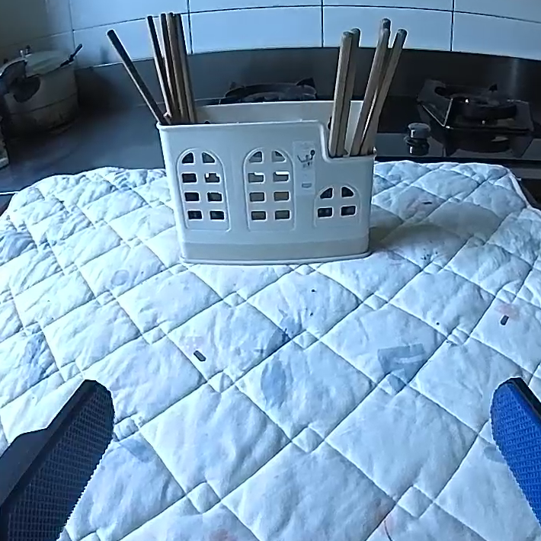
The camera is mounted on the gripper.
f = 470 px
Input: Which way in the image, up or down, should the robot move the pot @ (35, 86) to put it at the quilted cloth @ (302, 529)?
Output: down
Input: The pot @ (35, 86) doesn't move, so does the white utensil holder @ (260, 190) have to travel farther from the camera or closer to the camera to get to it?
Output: farther
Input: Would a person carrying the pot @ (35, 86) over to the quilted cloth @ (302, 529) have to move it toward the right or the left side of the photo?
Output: right
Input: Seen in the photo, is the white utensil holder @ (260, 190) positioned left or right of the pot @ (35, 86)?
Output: right
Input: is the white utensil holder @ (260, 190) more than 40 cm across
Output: no
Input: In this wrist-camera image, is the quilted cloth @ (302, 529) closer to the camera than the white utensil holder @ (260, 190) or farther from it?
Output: closer
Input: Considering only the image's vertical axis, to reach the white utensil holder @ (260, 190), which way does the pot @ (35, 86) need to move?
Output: down
